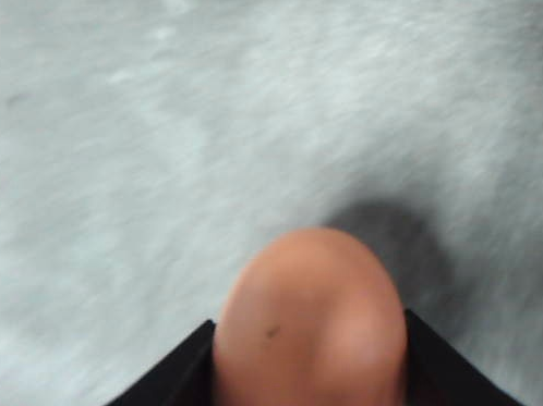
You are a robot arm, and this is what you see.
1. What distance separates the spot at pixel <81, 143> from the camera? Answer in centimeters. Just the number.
16.9
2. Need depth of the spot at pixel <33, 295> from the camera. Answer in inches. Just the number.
6.7
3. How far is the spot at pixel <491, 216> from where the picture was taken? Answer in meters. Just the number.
0.123
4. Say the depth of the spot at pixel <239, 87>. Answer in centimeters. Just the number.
15.0
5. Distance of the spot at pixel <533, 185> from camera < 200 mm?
Yes
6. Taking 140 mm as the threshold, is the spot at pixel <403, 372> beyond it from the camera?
No
